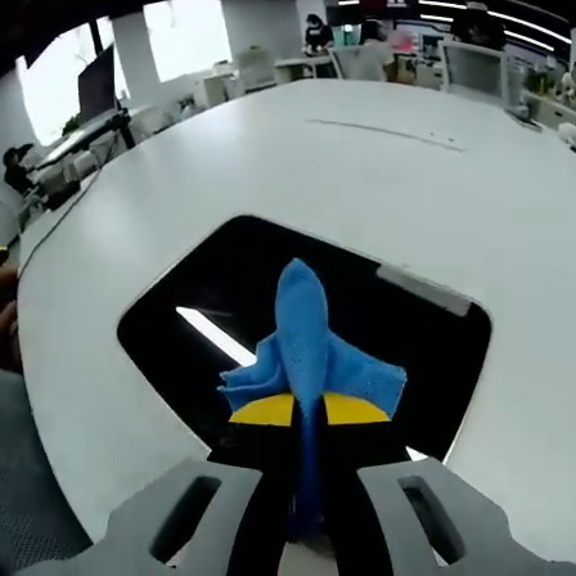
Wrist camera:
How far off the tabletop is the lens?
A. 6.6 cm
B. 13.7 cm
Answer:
B. 13.7 cm
